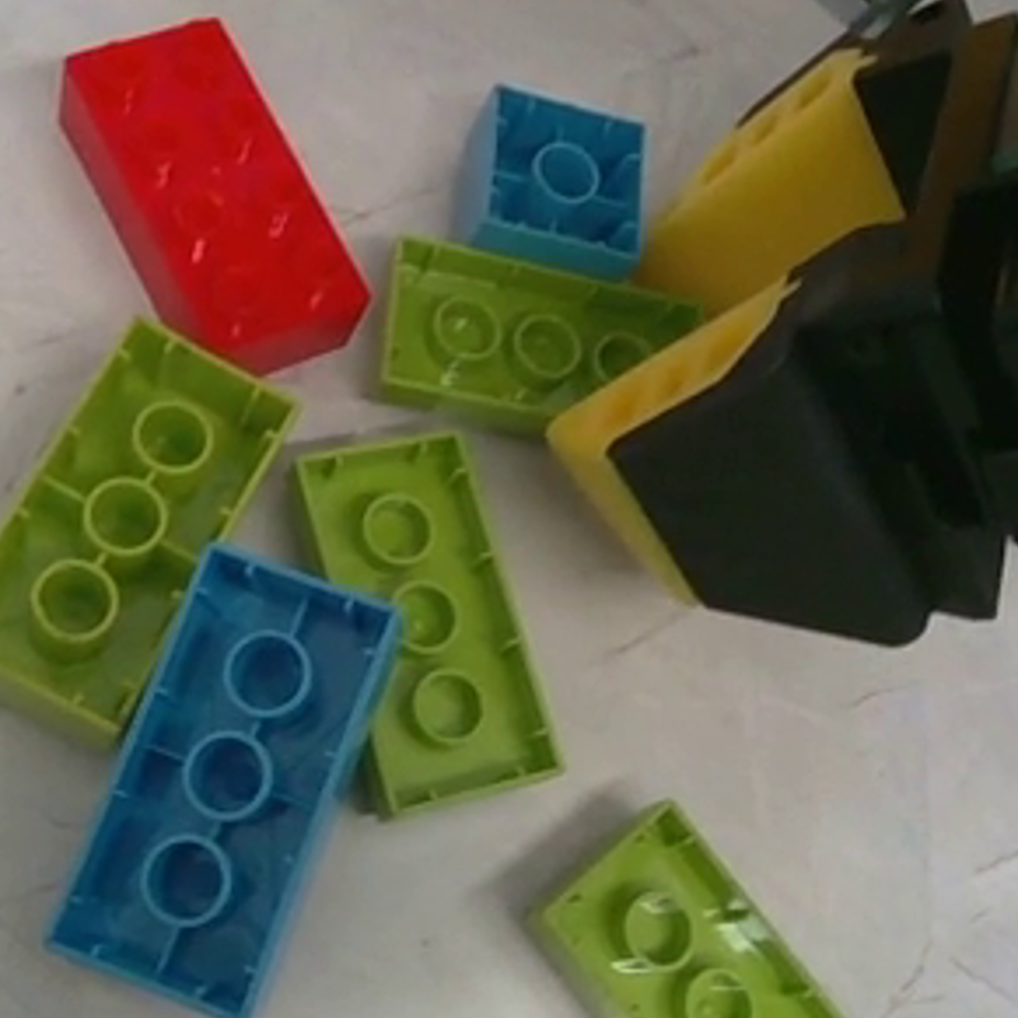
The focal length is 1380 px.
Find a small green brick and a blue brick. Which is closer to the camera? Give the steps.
Small green brick: at (662, 939), depth: about 23.2 cm
Blue brick: at (257, 711), depth: about 20.3 cm
Comparison: 20.3 < 23.2
Closer: blue brick
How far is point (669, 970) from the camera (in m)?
0.226
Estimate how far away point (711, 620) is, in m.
0.263
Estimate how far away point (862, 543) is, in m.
0.204
